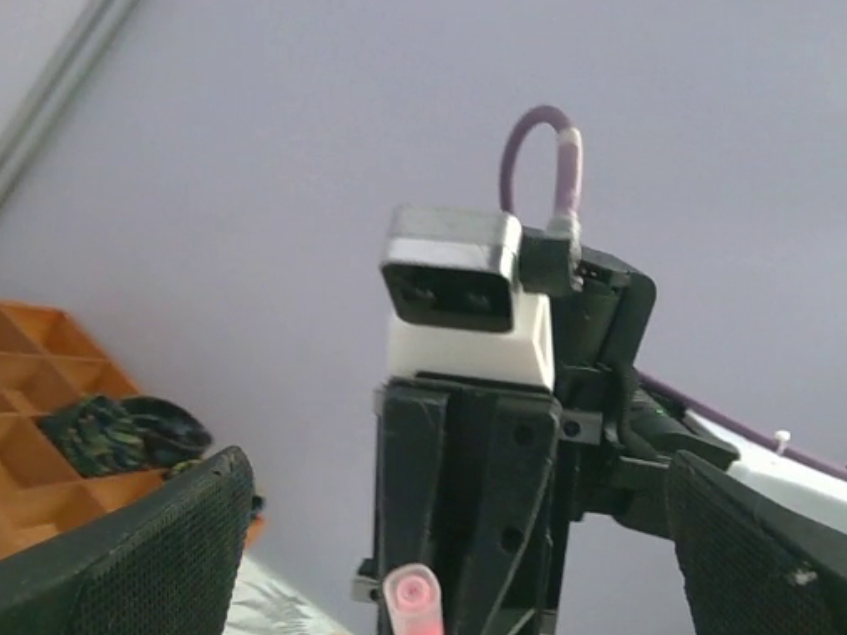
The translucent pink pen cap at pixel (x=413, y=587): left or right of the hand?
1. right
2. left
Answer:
2
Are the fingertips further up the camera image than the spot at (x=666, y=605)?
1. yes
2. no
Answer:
1
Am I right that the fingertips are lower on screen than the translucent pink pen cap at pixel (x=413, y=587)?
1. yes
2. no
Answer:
2
